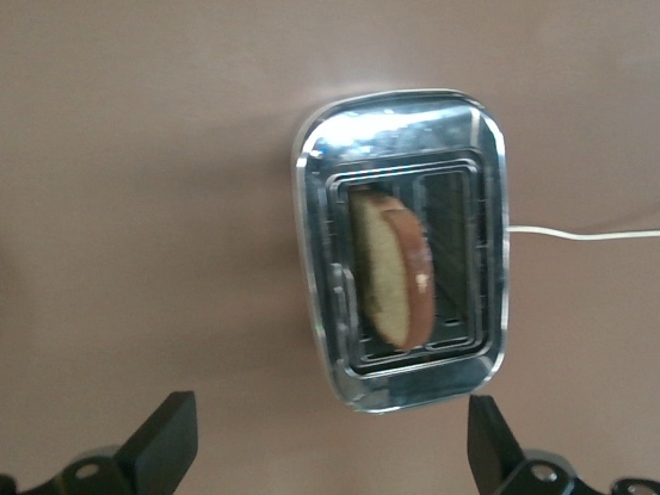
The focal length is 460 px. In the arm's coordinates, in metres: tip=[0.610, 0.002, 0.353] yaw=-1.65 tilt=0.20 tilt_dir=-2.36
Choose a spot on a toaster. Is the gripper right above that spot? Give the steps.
Toaster: at (401, 251)
Going straight down, the gripper lands at: (313, 262)
Gap right in the picture ~ 0.053 m
Gap up in the picture ~ 0.018 m
Picture right, in the arm's axes = (cos(yaw), sin(yaw)) = (cos(-1.65), sin(-1.65)) = (-0.079, -0.997)
Picture up, in the arm's axes = (-sin(yaw), cos(yaw)) = (0.997, -0.079)
Move = gap right * picture right + gap up * picture up = 0.053 * (-0.079, -0.997) + 0.018 * (0.997, -0.079) = (0.014, -0.054) m
Target = tip + move = (0.610, 0.002) + (0.014, -0.054) = (0.624, -0.052) m
Distance to move = sqrt(0.014**2 + (-0.054)**2) = 0.056 m
Lined up (within 0.02 m)? 0.056 >= 0.02, so no
